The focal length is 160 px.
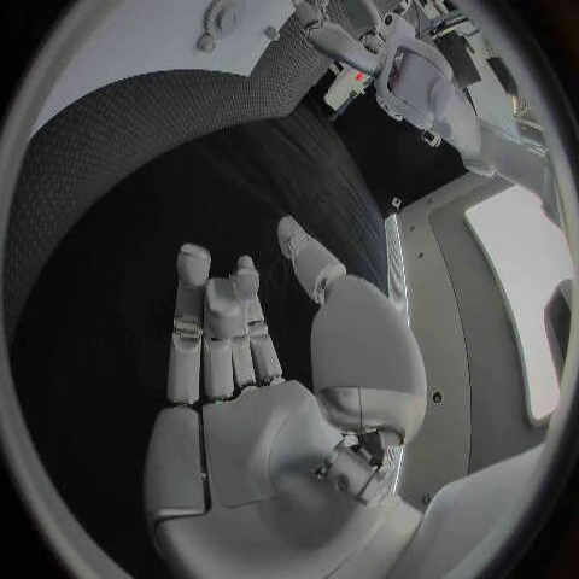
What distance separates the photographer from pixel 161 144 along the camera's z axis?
0.20m

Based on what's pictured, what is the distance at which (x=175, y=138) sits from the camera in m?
0.22

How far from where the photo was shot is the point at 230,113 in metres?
0.30

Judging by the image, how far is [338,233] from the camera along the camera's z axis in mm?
1242

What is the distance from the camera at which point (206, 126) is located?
0.27 m
